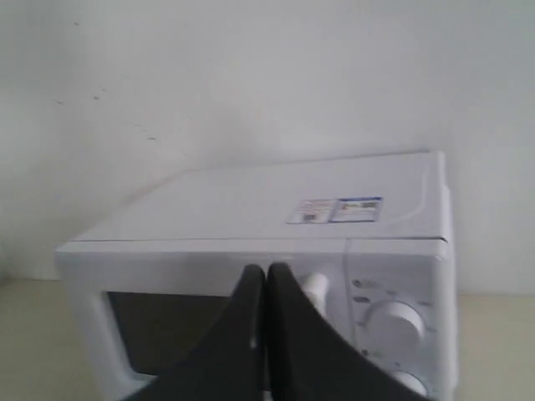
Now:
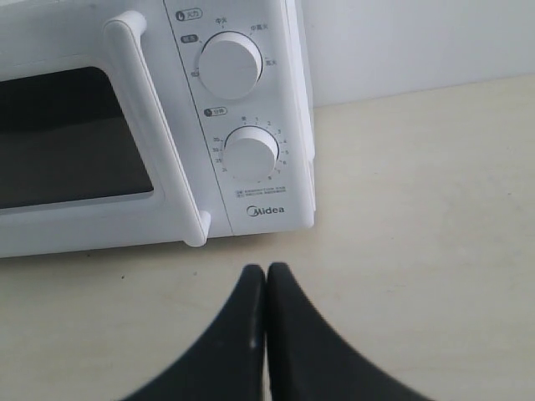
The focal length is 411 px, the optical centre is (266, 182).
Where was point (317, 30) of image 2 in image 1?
[454, 227]
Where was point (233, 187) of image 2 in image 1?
out of view
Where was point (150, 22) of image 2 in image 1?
[330, 284]
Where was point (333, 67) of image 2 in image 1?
[468, 259]
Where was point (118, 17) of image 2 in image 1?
[311, 288]
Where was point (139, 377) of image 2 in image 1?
out of view
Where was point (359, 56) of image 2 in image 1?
[497, 254]
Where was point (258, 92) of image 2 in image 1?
[416, 349]
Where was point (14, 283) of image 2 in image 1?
out of view
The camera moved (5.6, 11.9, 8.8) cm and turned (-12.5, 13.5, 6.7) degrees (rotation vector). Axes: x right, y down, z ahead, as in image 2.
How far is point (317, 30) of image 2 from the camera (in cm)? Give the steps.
In image 1: (454, 227)
Lens distortion: small
Corrected for the turn = (454, 227) rotated by (12.5, -13.5, -6.7) degrees = (346, 121)
Parallax in y = 121 − 30 = 91 px
Pixels from centre = 121 − 182 = -61 px
Depth = (focal length × move down − pixels from centre × move ahead) ÷ parallax = (411 × 11.9 − (-61) × 8.8) ÷ 91 = (4890.9 − (-536.8)) ÷ 91 = 5427.7 ÷ 91 = 59.6 cm
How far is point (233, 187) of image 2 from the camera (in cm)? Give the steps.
In image 1: out of view, so can't triangulate
Depth by eye ≈ 36.9 cm
